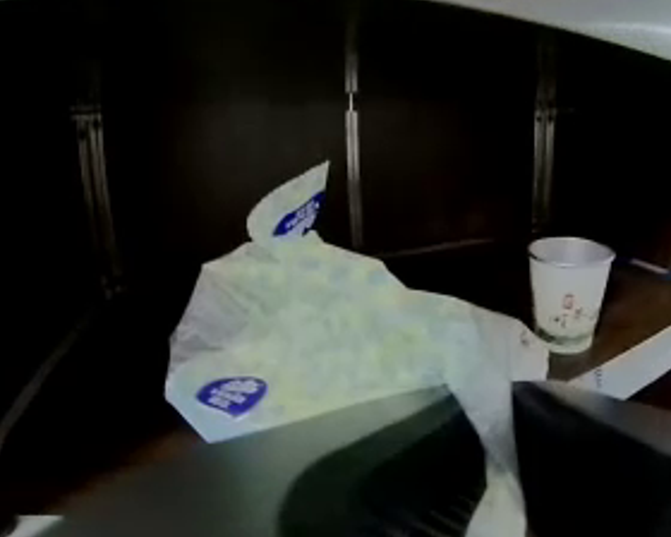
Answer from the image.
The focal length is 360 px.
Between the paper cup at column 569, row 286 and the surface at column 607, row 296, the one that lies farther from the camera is the surface at column 607, row 296.
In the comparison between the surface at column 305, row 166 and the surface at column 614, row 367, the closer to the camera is the surface at column 614, row 367.
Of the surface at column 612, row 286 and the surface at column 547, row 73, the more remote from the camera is the surface at column 547, row 73.
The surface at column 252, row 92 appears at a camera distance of 458 millimetres.
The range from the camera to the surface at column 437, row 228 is 556 millimetres.
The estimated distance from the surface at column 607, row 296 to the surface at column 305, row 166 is 421 millimetres.
